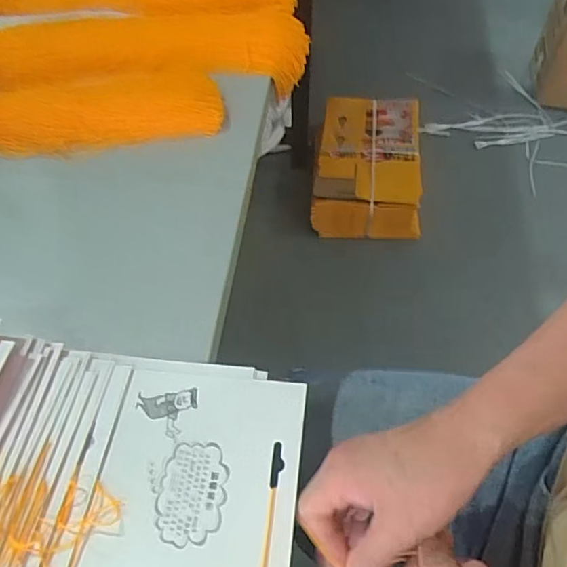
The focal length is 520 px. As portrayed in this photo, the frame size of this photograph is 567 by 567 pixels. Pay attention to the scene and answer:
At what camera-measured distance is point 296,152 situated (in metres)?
1.498

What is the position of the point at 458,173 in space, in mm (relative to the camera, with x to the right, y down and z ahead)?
(471, -297, 1413)

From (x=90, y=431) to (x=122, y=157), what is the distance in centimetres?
28.7

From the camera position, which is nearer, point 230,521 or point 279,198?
point 230,521

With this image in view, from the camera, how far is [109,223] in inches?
21.73

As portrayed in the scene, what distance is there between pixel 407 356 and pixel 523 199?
52.6cm

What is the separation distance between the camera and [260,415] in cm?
36.5

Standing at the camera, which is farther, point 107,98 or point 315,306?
point 315,306

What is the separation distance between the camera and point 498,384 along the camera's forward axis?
0.302 m

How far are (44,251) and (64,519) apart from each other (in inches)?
11.99

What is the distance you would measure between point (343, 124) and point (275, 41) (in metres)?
0.844

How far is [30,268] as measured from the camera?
1.789 feet

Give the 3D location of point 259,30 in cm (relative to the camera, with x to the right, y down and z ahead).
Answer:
(-2.8, -29.9, 61.9)

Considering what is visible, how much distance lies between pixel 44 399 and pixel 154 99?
33.6 centimetres

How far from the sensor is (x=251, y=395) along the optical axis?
0.374 meters

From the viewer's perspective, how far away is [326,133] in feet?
4.634

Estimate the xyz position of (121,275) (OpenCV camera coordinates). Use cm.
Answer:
(-17.9, -0.9, 57.8)

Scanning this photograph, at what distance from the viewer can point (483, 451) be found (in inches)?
11.64

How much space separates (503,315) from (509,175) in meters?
0.395

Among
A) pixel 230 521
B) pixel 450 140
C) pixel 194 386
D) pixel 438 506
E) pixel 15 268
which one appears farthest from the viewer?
pixel 450 140

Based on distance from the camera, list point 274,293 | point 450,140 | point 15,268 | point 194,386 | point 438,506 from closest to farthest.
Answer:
point 438,506
point 194,386
point 15,268
point 274,293
point 450,140

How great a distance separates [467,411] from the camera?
0.986 ft

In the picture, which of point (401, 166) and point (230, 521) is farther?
point (401, 166)
